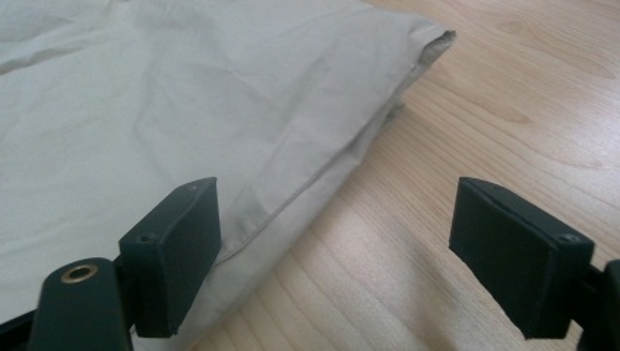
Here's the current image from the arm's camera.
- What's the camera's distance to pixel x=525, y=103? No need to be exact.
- 15 centimeters
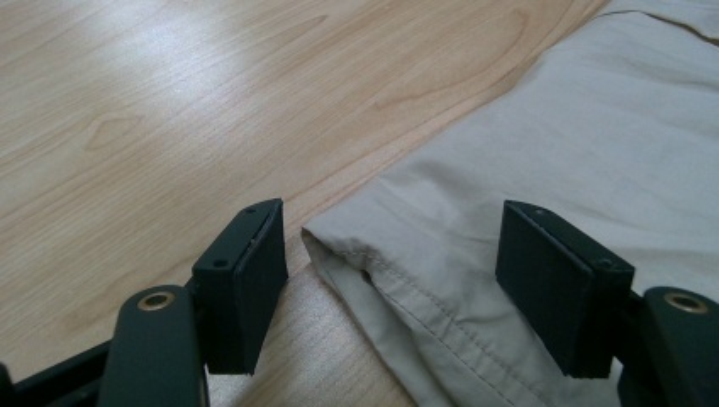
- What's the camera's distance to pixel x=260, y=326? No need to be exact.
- 7 centimeters
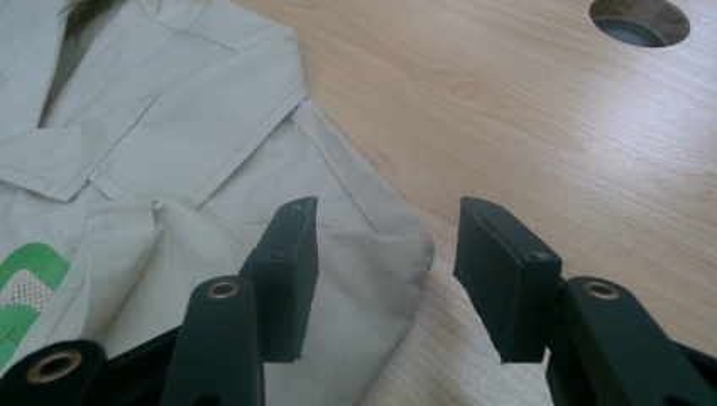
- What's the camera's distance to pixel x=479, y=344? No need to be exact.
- 12 centimeters
